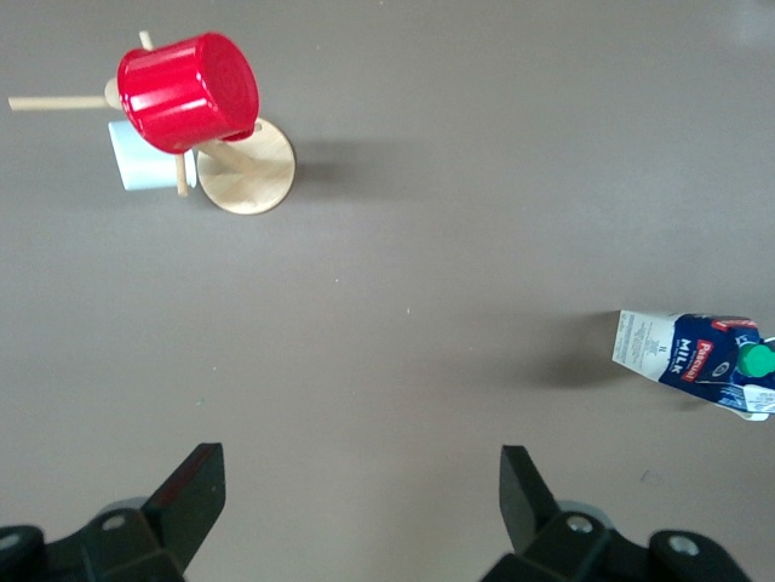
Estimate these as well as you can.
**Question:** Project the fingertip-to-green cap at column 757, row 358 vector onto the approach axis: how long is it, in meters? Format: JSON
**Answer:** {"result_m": 0.268}

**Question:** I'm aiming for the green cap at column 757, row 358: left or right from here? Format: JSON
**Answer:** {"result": "right"}

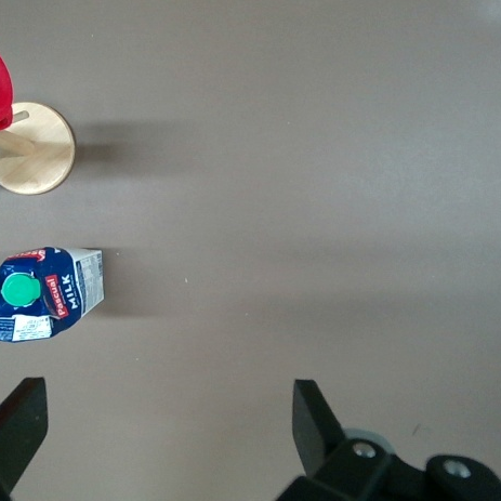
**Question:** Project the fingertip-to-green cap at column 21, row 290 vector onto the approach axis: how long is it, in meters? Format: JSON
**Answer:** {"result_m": 0.234}

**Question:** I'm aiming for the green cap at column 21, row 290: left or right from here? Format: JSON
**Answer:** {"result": "left"}

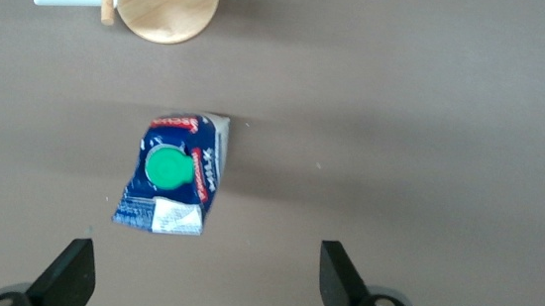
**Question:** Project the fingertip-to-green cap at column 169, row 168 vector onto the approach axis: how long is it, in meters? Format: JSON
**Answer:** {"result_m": 0.125}

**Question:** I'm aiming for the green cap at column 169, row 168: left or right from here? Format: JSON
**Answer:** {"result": "left"}

